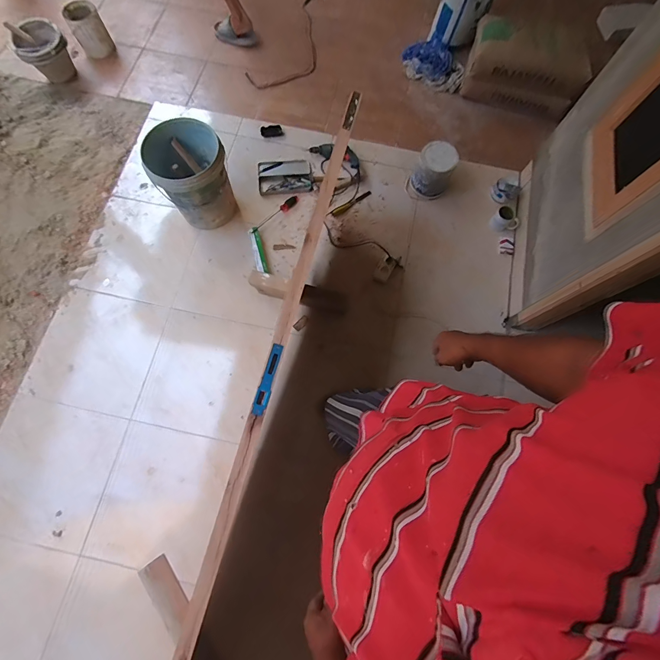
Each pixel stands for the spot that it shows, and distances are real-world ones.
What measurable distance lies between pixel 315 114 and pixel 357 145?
13.95 inches

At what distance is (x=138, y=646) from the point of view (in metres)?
1.23

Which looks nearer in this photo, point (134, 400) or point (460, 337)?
point (460, 337)

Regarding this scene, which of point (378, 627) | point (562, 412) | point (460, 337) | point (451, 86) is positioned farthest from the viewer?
point (451, 86)

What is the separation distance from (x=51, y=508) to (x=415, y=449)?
5.255ft

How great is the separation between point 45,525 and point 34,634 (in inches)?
13.99

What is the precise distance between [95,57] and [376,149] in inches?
70.04

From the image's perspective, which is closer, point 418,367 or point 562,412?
point 562,412

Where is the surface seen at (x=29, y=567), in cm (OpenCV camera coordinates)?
(-111.9, 88.5, 128.6)

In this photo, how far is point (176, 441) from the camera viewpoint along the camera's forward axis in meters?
1.37

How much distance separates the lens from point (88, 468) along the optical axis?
1344mm

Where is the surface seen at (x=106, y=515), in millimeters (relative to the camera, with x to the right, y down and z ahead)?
(-853, 708, 1316)

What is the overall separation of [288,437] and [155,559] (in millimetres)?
641

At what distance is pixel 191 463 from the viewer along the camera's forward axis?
1363 mm

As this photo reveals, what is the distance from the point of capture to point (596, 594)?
15.2 cm

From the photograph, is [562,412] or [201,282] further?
[201,282]

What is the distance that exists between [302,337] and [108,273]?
3.068ft

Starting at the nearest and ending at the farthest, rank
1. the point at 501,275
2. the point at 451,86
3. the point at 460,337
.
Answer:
the point at 460,337, the point at 501,275, the point at 451,86

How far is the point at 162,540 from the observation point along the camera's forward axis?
128.8 cm

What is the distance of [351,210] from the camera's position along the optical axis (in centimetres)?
170.4

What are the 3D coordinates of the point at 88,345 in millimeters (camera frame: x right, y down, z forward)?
(-1046, 67, 1493)

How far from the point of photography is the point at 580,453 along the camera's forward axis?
0.615 ft

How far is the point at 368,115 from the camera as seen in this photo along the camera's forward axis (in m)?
1.89
